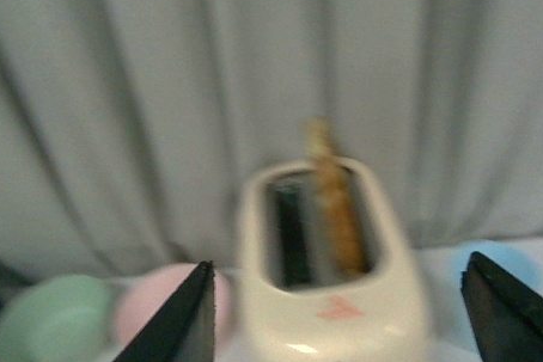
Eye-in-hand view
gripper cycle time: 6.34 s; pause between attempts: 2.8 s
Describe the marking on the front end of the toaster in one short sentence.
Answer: There is a small reddish, roughly triangular marking on it.
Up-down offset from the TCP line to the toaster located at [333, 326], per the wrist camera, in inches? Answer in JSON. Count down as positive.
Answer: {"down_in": 6.8}
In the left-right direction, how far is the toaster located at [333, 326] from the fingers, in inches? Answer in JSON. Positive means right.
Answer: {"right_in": 1.0}
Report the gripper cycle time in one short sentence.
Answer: The gripper cycle time is 6.34 s.
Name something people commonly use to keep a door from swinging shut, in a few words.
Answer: A rubber door wedge
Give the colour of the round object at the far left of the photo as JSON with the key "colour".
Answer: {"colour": "green"}
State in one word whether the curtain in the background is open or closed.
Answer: Closed
